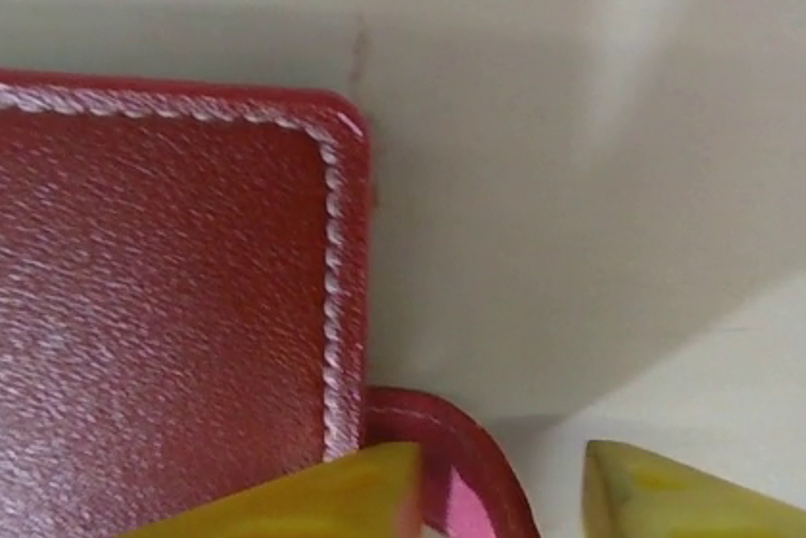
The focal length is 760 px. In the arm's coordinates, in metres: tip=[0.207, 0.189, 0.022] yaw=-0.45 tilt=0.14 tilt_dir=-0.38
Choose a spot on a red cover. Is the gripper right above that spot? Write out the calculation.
Red cover: pixel (123, 260)
Going straight down, the gripper lands at: (504, 481)
Offset right in the image ~ -0.039 m
Offset up in the image ~ 0.033 m
Image right, in the arm's axes = (cos(yaw), sin(yaw)) = (cos(-0.45), sin(-0.45)) = (0.900, -0.435)
Image up, in the arm's axes = (-sin(yaw), cos(yaw)) = (0.435, 0.900)
Move = offset right * image right + offset up * image up = -0.039 * (0.900, -0.435) + 0.033 * (0.435, 0.900) = (-0.021, 0.047) m
Target = tip + move = (0.207, 0.189) + (-0.021, 0.047) = (0.186, 0.236) m
Distance to move = sqrt((-0.021)**2 + 0.047**2) = 0.051 m
Lined up (within 0.02 m)? 0.051 >= 0.02, so no
